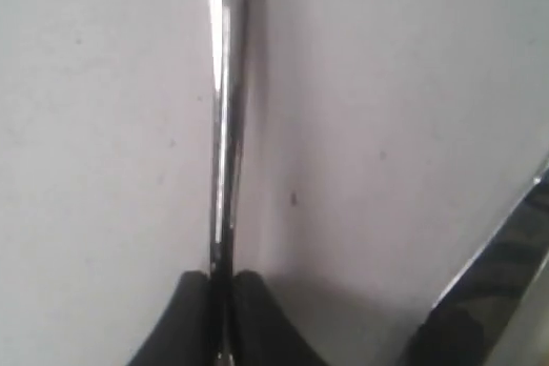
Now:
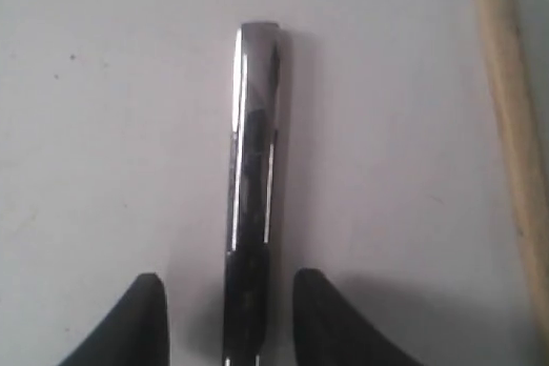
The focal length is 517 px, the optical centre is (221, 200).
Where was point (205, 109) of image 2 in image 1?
out of view
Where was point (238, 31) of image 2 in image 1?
out of view
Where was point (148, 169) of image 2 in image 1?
out of view
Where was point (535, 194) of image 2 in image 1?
out of view
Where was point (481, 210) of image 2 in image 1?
out of view
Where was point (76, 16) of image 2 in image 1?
out of view
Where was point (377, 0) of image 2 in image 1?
out of view
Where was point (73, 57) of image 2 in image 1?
out of view
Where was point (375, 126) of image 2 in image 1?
out of view
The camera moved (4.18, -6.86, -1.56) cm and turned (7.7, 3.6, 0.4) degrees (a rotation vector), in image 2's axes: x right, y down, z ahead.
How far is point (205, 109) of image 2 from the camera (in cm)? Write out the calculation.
Match in image 1: out of view, so can't triangulate
Depth ≈ 13.0 cm
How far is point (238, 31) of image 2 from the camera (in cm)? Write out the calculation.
Match in image 1: out of view, so can't triangulate
Depth ≈ 13.0 cm
